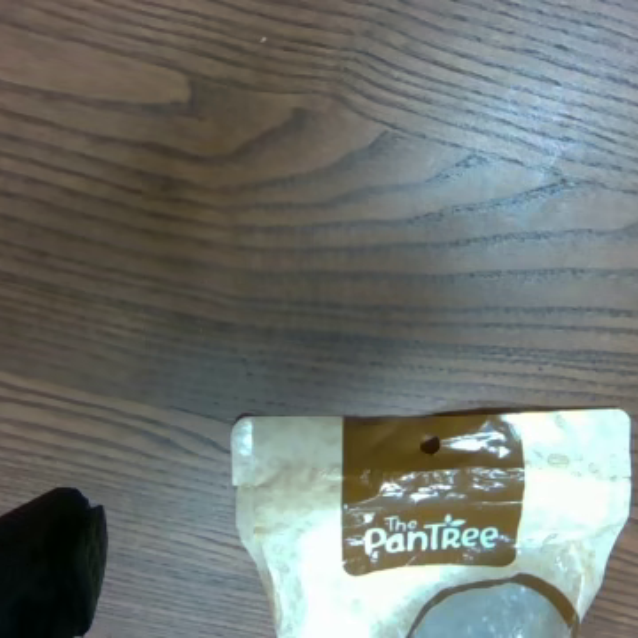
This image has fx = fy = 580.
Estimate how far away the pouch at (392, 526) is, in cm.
23.3
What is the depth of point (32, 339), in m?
0.215
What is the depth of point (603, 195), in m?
0.202
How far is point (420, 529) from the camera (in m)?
0.224
